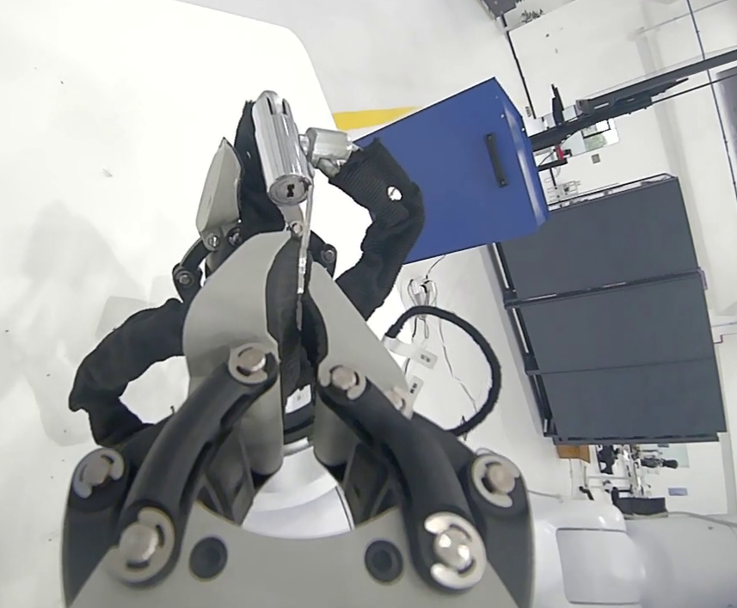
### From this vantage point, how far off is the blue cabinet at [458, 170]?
roughly 1.12 m

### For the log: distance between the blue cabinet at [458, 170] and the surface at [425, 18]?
roughly 3.79 m

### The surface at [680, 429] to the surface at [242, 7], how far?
roughly 5.03 m

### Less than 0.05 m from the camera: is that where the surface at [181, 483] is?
no

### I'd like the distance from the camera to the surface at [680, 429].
roughly 4.31 m

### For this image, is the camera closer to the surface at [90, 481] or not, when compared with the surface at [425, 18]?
yes

